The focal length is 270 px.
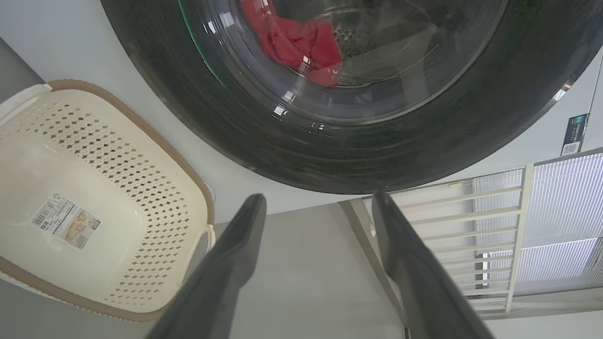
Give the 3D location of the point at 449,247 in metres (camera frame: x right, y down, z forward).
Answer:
(0.921, 0.490, 1.651)

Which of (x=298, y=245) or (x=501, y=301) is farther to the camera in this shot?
(x=501, y=301)

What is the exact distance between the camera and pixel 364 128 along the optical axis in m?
0.328

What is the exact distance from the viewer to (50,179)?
15.29 inches

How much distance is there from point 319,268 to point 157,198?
78.5 cm

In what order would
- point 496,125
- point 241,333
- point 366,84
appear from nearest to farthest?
point 496,125 → point 366,84 → point 241,333

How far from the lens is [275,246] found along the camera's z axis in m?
0.876

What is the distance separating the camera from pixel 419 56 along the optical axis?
13.00 inches

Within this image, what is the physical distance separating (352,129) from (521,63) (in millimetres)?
183

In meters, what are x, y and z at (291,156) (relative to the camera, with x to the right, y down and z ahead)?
(-0.013, -0.016, 0.353)

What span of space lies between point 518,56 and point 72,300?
0.515 m

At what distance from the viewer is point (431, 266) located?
0.069 meters

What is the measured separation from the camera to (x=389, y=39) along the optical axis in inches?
13.74

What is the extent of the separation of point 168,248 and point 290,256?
549mm

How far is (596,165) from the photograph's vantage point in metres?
1.169

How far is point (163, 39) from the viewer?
278 mm

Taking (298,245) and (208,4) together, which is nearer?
(208,4)

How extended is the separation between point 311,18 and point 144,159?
32.9 cm

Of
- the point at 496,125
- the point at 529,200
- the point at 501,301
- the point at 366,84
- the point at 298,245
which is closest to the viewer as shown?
the point at 496,125

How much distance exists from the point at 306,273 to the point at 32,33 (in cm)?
93.9

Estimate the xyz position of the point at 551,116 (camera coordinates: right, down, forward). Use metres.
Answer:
(0.306, -0.064, 0.305)

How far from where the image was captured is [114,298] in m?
0.396

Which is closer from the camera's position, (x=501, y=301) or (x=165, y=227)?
(x=165, y=227)
